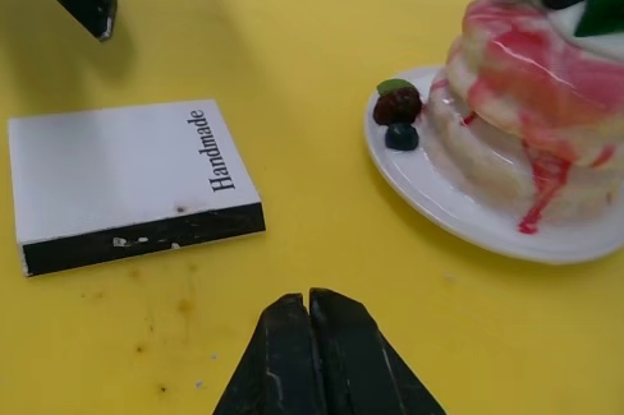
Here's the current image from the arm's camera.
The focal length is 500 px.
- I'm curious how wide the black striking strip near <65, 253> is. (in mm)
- 10mm.
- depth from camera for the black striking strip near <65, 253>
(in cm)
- 16.4cm.
